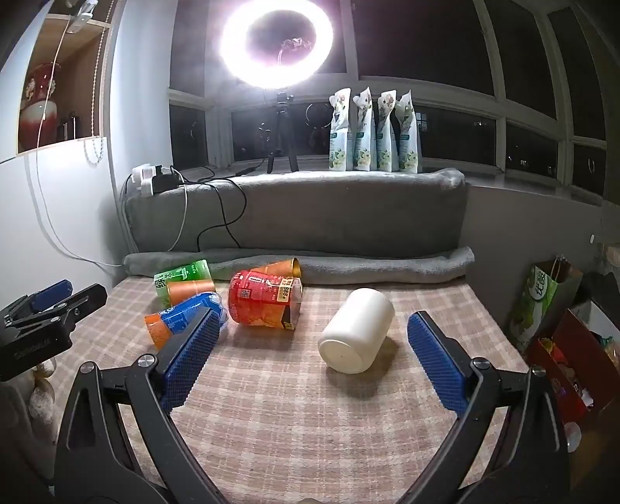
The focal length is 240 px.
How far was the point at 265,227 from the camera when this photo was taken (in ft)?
1.581

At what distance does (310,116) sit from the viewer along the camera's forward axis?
110.2cm

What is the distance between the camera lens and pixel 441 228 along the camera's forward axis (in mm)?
443

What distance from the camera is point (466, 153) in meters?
1.064

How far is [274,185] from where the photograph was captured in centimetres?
45.1

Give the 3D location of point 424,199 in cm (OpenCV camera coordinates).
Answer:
(22.3, -9.2, 42.5)

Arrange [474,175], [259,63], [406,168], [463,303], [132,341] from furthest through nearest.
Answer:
[474,175], [406,168], [259,63], [463,303], [132,341]

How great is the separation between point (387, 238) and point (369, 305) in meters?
0.220

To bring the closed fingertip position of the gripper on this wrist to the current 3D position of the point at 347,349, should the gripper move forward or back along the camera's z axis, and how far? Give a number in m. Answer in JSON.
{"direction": "forward", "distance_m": 0.108}

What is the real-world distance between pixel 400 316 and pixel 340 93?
1.764 ft

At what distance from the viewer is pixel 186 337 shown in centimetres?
8.4

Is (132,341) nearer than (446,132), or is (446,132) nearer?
(132,341)

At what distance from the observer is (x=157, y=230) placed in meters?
0.516

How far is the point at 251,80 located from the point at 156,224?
0.423m

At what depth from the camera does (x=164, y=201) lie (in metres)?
0.483

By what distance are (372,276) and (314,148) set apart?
94.8 cm

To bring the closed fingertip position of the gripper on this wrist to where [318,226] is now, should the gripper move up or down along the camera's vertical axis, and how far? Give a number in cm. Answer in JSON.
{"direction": "up", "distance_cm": 7.5}

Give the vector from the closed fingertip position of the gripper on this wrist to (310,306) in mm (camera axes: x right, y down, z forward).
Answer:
(-2, 67, 269)

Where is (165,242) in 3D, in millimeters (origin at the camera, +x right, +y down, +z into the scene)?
(-372, -9, 528)

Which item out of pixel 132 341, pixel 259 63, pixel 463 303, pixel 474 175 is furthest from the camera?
pixel 474 175

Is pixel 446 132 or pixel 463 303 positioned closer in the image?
pixel 463 303

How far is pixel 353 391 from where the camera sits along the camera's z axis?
23.5cm

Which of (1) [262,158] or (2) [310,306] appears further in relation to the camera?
(1) [262,158]

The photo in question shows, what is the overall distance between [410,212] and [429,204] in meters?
0.044

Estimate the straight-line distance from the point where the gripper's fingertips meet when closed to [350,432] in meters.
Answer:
0.167

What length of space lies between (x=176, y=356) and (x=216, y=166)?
125.3 centimetres

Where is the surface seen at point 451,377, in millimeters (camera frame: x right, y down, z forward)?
(50, 47, 65)
